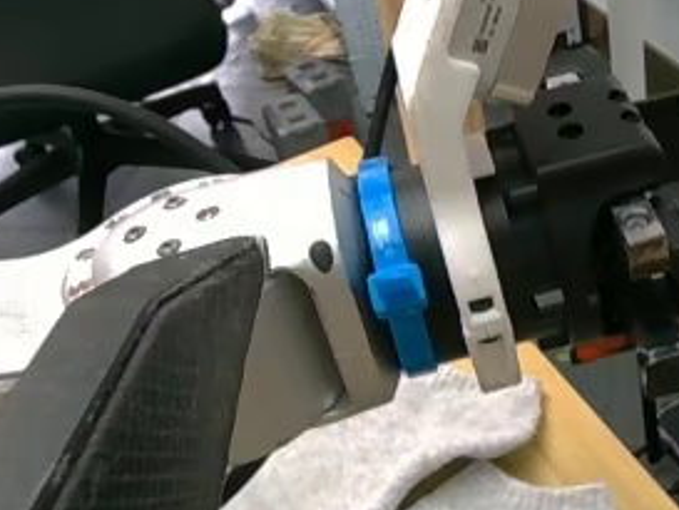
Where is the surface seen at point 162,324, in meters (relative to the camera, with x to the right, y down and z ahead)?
(-0.014, 0.005, 0.084)

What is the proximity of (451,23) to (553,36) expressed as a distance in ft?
0.075

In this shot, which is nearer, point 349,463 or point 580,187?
point 580,187

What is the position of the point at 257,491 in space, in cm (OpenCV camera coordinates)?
(-3.4, 10.3, 45.5)

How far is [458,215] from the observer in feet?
0.689

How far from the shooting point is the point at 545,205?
0.694 ft

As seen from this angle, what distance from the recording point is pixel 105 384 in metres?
0.077

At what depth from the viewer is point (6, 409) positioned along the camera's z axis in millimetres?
77

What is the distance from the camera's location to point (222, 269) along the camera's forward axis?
0.326 ft

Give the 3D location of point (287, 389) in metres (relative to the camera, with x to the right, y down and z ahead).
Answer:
(-0.010, 0.029, 0.220)

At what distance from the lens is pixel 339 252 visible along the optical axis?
21.1cm

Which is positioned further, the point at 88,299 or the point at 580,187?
the point at 580,187

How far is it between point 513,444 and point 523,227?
0.769 feet

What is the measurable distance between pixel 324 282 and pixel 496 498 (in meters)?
0.239

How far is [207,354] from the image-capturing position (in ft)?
0.307

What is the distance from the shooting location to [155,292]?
0.089 meters

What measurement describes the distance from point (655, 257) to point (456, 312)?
1.79 inches

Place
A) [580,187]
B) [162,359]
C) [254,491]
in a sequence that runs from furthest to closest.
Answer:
[254,491] > [580,187] > [162,359]

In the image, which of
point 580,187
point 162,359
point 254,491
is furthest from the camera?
point 254,491

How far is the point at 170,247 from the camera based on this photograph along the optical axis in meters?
0.222

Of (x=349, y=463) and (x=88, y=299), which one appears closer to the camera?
(x=88, y=299)

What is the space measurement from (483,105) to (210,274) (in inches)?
5.46
